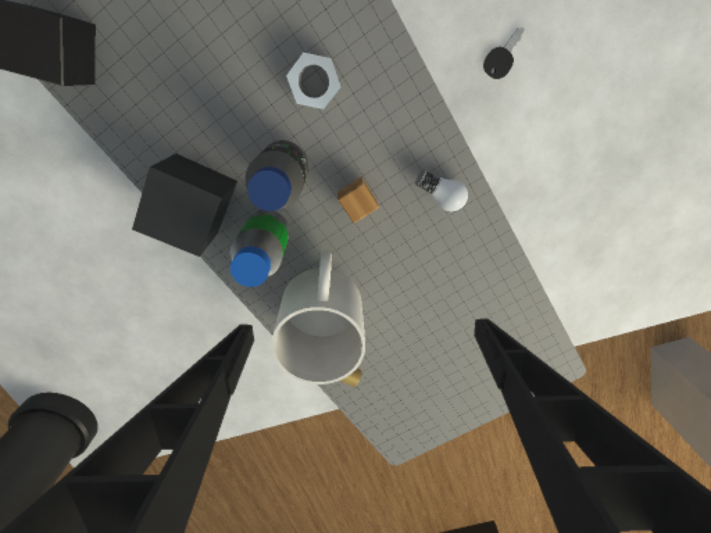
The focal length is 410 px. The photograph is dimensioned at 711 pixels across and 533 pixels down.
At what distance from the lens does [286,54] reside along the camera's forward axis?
0.343m

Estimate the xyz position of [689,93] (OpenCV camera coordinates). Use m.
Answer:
(0.298, -0.154, 0.369)

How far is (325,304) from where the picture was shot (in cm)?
36.1

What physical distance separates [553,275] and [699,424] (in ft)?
3.905

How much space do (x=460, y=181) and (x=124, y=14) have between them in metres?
0.313

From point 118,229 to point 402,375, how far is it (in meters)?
0.342

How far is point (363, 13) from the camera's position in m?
0.332

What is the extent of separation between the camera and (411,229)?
1.353ft

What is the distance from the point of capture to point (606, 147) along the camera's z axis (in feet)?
1.270

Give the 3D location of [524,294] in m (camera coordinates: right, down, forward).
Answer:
(0.183, 0.031, 0.449)

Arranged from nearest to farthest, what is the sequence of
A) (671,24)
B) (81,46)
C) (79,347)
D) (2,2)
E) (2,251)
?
(2,2) < (81,46) < (671,24) < (2,251) < (79,347)

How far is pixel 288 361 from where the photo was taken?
1.296ft

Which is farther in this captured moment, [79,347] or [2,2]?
[79,347]

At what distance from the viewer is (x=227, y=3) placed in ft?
1.071

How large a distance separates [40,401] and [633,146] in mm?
681

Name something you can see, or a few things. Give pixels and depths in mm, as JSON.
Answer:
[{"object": "mug", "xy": [318, 332], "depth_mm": 456}, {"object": "bottle", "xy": [277, 175], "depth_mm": 294}, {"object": "cube", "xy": [183, 204], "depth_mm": 335}, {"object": "nut", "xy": [296, 85], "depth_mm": 334}, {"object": "bulb", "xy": [443, 190], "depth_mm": 371}, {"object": "key", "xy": [502, 57], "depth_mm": 349}]

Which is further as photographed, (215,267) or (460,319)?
(460,319)

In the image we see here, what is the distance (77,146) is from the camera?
0.371 metres
